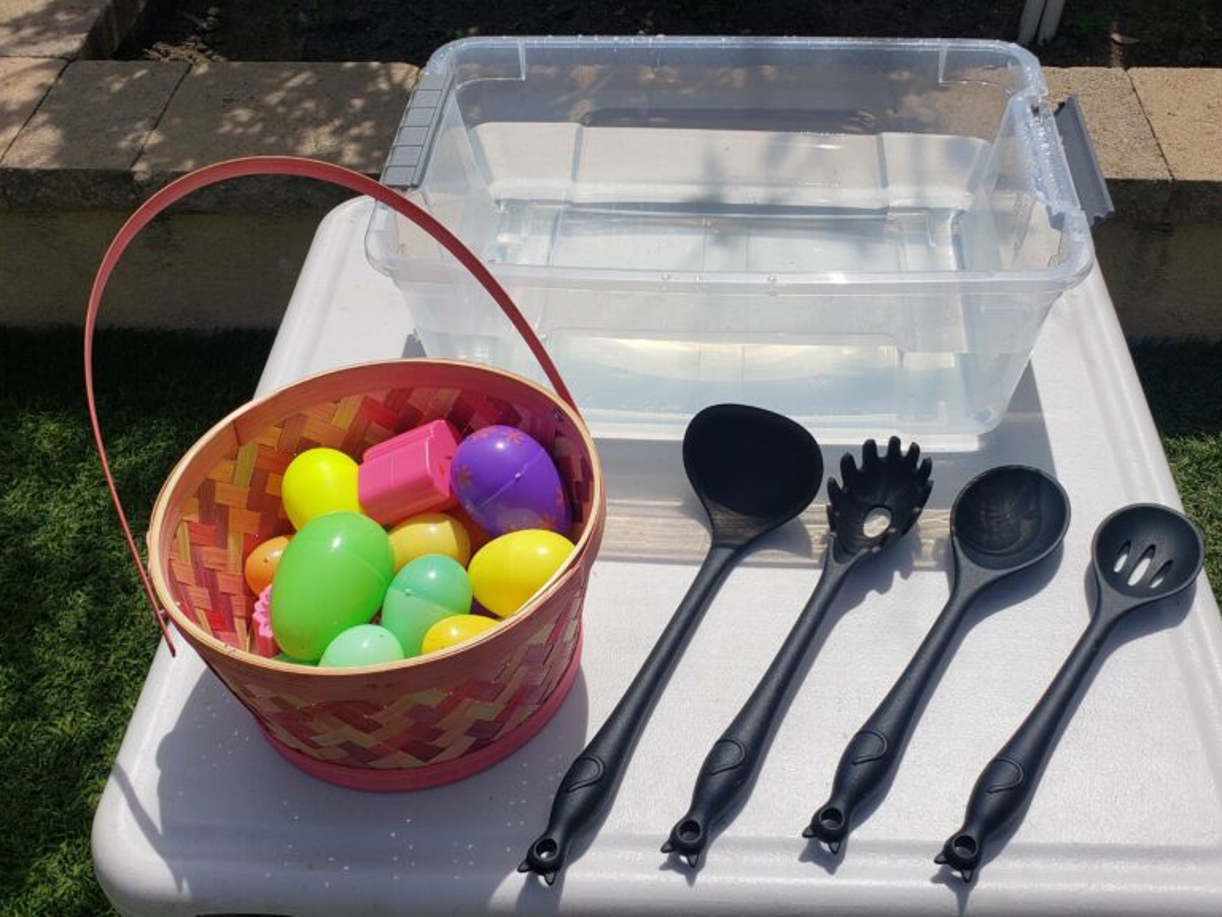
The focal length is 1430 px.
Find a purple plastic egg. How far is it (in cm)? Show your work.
Location: (508, 481)
Opposite edges: (462, 444), (568, 530)
Apparent size = √((568 − 462)² + (530 − 444)²) = 136 px
Actual size ≈ 6.2 cm
Distance = focal length × actual size / apparent size = 1430 × 6.2 / 136 = 65.2 cm
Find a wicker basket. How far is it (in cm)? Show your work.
Location: (247, 510)
Opposite edges: (214, 167), (452, 779)
Apparent size = √((452 − 214)² + (779 − 167)²) = 657 px
Actual size ≈ 28.2 cm
Distance = focal length × actual size / apparent size = 1430 × 28.2 / 657 = 61.4 cm
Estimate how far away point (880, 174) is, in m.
0.96
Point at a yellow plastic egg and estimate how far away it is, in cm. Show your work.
Location: (516, 569)
Opposite edges: (474, 597), (562, 535)
Apparent size = √((562 − 474)² + (597 − 535)²) = 108 px
Actual size ≈ 4.7 cm
Distance = focal length × actual size / apparent size = 1430 × 4.7 / 108 = 62.2 cm
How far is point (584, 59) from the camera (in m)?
0.95
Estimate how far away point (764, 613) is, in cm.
70.4
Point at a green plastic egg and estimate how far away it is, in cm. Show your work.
Location: (330, 581)
Opposite edges: (284, 650), (369, 519)
Apparent size = √((369 − 284)² + (650 − 519)²) = 156 px
Actual size ≈ 6.7 cm
Distance = focal length × actual size / apparent size = 1430 × 6.7 / 156 = 61.4 cm
